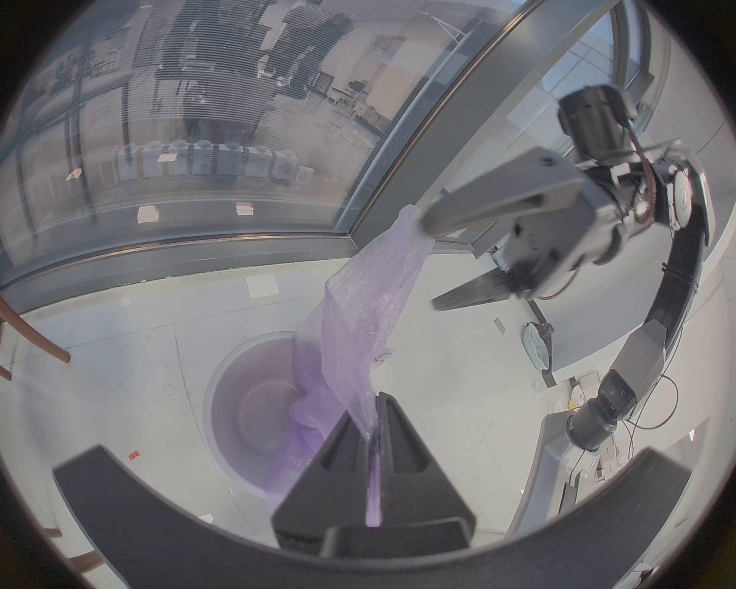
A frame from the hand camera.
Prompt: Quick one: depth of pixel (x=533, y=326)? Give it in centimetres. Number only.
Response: 164.7

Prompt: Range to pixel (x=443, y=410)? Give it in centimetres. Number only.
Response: 62.4

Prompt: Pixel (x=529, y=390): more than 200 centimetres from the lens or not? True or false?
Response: False.

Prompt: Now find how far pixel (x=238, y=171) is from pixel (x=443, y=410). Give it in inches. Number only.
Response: 37.3

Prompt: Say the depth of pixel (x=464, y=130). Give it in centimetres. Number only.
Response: 40.5

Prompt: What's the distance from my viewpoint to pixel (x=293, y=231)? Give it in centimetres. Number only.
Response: 65.1

